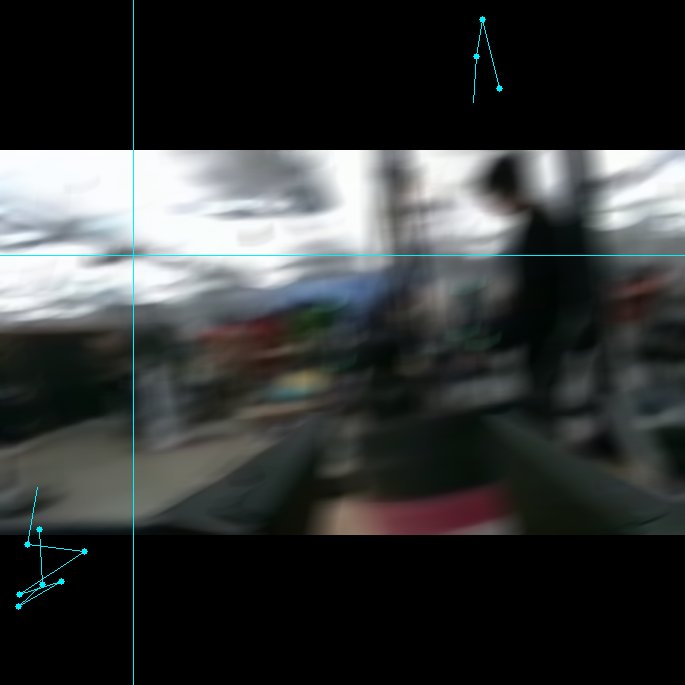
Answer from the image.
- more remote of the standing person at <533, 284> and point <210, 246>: Point <210, 246>.
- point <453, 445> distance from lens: 0.8 feet.
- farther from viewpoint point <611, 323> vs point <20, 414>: Point <20, 414>.
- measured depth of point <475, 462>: 0.8 feet.
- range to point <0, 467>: 13.5 feet.
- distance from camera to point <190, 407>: 19.2 feet.
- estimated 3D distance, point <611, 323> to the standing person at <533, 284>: 3.7 feet.
